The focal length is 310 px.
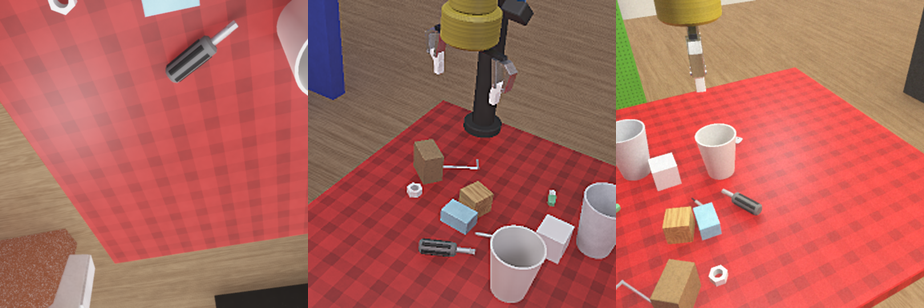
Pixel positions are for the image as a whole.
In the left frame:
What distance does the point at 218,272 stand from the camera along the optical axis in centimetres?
216.5

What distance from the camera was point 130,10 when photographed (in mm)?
342

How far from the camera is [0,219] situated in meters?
1.748

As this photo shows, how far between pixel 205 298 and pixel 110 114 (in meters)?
2.376

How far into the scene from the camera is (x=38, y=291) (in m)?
1.548

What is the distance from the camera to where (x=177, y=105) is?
0.423 m

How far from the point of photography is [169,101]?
41.9 centimetres

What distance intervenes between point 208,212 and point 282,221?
0.150 metres

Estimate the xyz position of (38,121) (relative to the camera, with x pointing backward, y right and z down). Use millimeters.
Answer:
(-439, -162, -46)

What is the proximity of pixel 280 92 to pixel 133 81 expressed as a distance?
0.194 meters

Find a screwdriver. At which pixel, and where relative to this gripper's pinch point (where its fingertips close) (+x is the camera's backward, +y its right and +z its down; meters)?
[196,55], offset (-0.227, 0.024, -0.153)

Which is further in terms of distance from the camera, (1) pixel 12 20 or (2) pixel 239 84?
(2) pixel 239 84

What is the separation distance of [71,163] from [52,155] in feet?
0.103

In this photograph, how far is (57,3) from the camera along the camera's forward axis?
12.99 inches

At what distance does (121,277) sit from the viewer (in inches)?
86.70

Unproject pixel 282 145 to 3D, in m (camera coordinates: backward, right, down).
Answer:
(-0.472, 0.196, -0.013)
